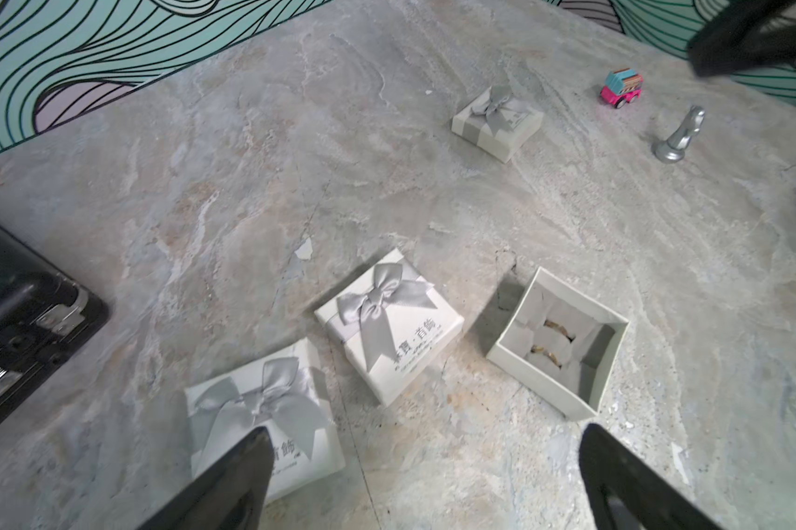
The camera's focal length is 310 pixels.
Operator: Tell me the sideways distance I'd have to cover to line up with the small pink-and-teal toy car.
Options: left by 23.4 cm | right by 23.4 cm
Robot: right by 23.4 cm
Operator: Please report the distance between the fingertips and the silver chess knight.
Options: 40.0 cm | 21.3 cm
Robot: 40.0 cm
Operator: How far away does the box at pixel (558, 345) sit from the point where this was shot?
Options: 44.9 cm | 23.3 cm
Robot: 23.3 cm
Operator: How should I move, left or right, to get my gripper in line with the box at pixel (558, 345)?
Options: left | right
Robot: right
Operator: I want to point straight at the small pink-and-teal toy car. In my camera view, up or down?
Options: down | up
Robot: up
